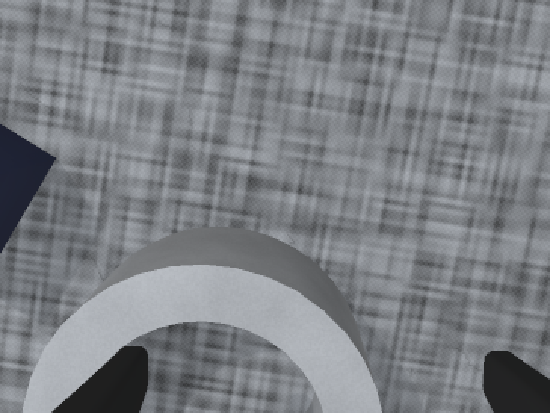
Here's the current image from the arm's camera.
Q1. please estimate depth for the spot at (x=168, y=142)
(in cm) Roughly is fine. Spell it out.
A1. Twenty-one centimetres.

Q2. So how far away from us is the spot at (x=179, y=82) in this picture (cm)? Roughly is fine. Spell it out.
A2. Twenty-one centimetres.

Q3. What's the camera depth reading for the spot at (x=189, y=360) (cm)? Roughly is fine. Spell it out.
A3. Twenty-three centimetres.

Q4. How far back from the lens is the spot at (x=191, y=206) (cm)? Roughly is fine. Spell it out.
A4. Twenty-two centimetres.

